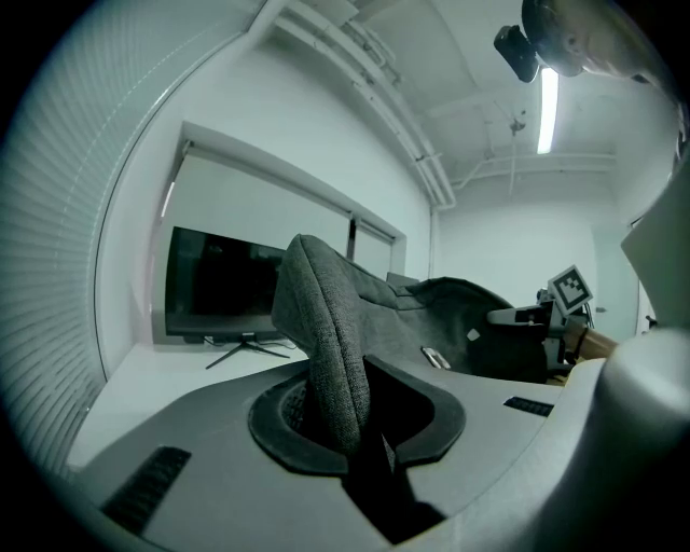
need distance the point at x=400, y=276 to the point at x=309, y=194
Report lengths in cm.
95.4 cm.
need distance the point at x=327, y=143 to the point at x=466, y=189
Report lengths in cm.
293.9 cm.
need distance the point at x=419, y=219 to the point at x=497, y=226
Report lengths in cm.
143.8 cm.
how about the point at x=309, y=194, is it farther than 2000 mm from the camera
No.
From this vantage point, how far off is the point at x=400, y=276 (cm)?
129.3 cm.
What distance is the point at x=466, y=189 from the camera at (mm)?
2528 mm.
